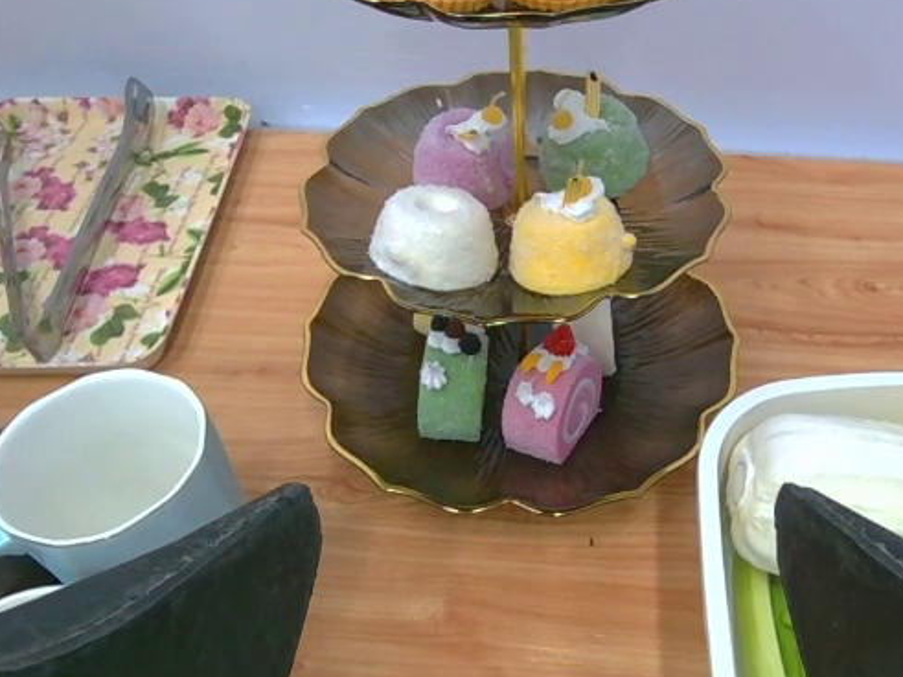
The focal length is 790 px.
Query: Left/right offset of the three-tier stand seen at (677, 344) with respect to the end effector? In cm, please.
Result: 8.0 centimetres to the right
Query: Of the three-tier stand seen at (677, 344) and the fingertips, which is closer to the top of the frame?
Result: the three-tier stand seen at (677, 344)
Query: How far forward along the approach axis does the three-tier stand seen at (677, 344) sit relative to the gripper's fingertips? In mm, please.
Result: 252 millimetres
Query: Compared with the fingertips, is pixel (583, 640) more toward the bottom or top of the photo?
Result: bottom
